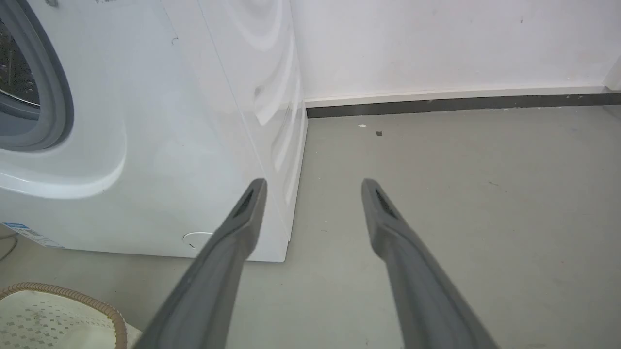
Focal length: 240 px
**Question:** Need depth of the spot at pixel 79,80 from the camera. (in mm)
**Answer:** 221 mm

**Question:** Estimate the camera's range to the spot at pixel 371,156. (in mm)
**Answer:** 657 mm

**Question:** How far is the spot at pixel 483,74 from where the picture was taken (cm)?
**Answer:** 64.9 cm

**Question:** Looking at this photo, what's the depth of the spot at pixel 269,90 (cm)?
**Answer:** 38.0 cm

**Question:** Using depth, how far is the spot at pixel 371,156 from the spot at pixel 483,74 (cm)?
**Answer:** 39.0 cm

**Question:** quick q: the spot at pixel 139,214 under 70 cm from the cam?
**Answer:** yes

